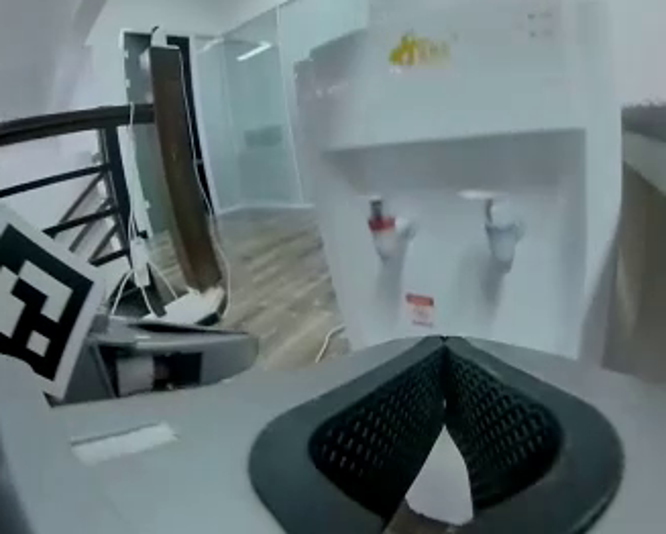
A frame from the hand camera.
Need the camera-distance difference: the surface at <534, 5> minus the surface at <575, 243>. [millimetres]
-79 millimetres
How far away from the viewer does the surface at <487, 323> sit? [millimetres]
289 millimetres
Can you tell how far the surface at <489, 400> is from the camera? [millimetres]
85 millimetres
